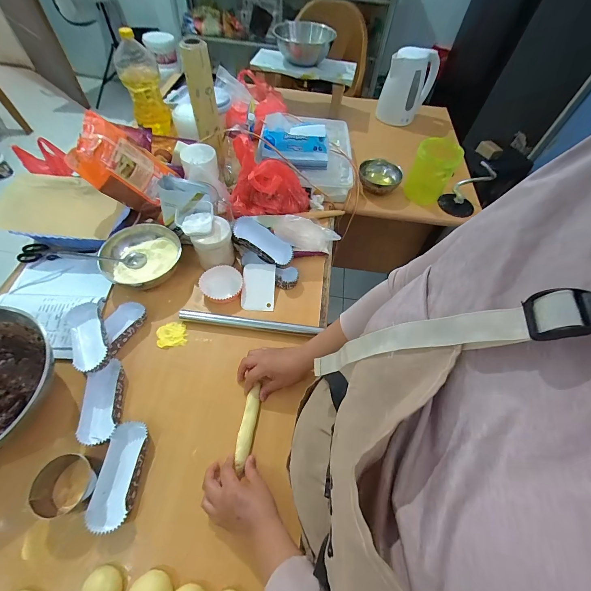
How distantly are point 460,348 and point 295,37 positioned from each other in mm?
1349

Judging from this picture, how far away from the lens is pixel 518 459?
15.3 cm

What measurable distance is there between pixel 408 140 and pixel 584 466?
4.314 feet

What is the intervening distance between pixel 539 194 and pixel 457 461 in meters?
0.17

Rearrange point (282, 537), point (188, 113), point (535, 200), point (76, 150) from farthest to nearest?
point (188, 113) → point (76, 150) → point (282, 537) → point (535, 200)

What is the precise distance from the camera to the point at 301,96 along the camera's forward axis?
123.6 centimetres

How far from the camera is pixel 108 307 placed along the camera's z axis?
634mm

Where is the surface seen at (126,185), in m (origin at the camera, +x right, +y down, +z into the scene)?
(-0.395, -0.256, 0.679)

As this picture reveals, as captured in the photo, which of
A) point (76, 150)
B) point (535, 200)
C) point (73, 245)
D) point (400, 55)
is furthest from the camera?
point (400, 55)

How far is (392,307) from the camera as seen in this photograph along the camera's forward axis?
24.8cm

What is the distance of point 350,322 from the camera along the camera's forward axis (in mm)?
451

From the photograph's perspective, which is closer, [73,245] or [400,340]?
[400,340]

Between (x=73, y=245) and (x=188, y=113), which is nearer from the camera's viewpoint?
(x=73, y=245)

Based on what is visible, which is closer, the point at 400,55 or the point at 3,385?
the point at 3,385

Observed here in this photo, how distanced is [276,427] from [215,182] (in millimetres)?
610

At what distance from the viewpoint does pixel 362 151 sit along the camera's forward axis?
49.06 inches

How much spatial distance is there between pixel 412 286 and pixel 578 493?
0.15 metres

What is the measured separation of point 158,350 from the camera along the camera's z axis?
59.6cm

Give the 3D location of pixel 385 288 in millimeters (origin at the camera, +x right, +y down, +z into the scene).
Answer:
(130, -10, 418)

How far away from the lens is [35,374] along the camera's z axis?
0.55 m

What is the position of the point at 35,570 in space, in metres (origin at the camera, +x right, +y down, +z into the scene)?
(-0.369, 0.391, 0.413)

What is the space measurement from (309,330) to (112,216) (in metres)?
0.54

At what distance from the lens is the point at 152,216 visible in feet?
2.41
